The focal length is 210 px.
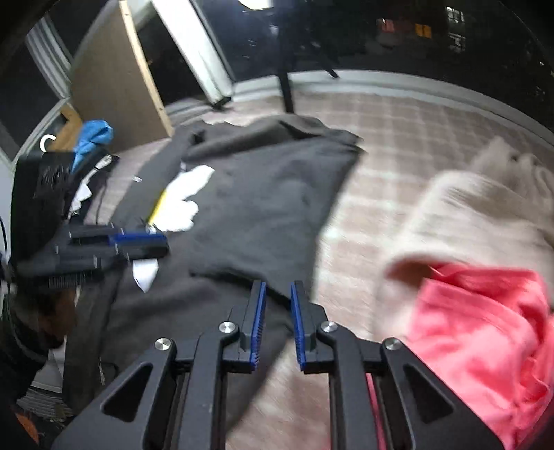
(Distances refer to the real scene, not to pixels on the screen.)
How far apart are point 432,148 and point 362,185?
0.378 feet

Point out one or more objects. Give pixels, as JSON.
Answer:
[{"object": "leaning board", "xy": [114, 80]}, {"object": "blue cloth", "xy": [95, 133]}]

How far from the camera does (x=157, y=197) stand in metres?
0.261

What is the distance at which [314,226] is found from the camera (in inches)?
7.26

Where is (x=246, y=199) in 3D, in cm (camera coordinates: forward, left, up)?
(21.6, 3.1, 3.1)

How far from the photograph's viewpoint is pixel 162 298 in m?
0.180

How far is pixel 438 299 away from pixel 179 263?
0.719 feet

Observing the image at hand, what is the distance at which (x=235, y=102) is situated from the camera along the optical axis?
350mm

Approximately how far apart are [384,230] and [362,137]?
0.411ft

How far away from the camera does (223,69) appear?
15.06 inches

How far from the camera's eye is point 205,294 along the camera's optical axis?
0.176 m

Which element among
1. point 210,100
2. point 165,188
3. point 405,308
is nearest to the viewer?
point 405,308

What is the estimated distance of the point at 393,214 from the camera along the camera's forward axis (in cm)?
16.7

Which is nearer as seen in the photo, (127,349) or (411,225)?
(411,225)

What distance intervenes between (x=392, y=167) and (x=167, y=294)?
262mm

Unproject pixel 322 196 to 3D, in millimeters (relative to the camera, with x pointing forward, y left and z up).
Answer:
(197, -44, 31)

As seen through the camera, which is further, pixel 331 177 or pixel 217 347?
pixel 331 177

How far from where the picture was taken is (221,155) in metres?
0.265
